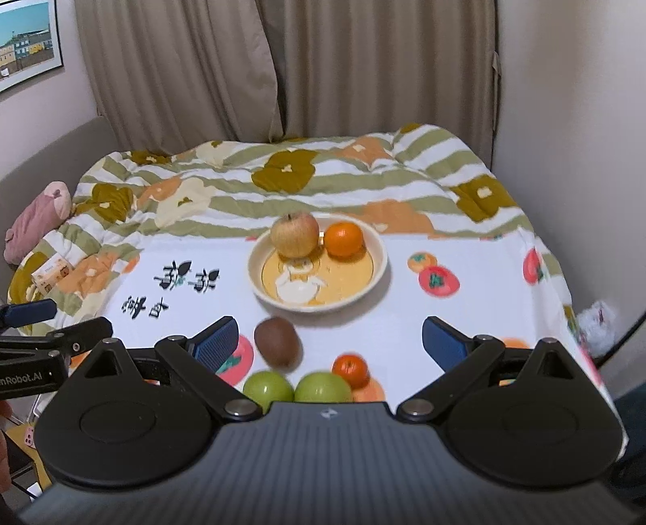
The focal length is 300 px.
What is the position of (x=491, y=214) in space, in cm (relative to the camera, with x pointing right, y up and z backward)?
(46.8, 9.5, -76.7)

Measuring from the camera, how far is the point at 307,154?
3.533ft

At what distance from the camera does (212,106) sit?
1.308m

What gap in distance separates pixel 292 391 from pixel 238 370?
0.090 m

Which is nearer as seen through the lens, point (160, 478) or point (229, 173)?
point (160, 478)

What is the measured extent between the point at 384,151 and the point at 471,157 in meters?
0.368

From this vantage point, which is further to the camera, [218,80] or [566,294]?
[218,80]

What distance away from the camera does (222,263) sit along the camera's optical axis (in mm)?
476

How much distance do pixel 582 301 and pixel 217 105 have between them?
173.9cm

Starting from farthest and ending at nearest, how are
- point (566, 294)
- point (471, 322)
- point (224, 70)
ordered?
point (224, 70)
point (566, 294)
point (471, 322)

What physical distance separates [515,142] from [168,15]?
172.7 cm

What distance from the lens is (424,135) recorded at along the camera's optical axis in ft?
3.590

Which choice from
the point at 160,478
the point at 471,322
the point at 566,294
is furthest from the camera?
the point at 566,294

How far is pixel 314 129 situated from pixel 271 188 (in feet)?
1.753

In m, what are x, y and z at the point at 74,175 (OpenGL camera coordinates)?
(-1.253, 0.361, -1.060)

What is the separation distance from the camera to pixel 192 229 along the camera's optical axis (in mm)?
898

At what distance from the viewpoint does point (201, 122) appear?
1.357 meters

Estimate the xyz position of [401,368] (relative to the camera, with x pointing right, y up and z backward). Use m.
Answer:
(0.083, -0.133, -0.308)

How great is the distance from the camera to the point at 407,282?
407 millimetres

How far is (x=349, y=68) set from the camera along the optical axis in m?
1.207

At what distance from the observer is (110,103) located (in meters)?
1.274

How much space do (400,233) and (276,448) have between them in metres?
0.752

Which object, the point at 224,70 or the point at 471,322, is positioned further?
the point at 224,70
